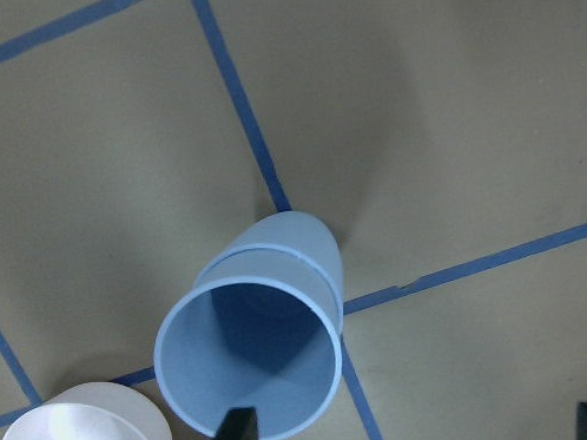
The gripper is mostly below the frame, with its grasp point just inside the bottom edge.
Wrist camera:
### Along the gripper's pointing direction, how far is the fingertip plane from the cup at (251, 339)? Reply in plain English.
The remaining forward travel before the fingers are even with the cup at (251, 339) is 0.162 m.

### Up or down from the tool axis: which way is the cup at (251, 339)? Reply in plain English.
For pointing at the cup at (251, 339), the required vertical shift in gripper coordinates is down.

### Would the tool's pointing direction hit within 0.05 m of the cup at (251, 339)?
no

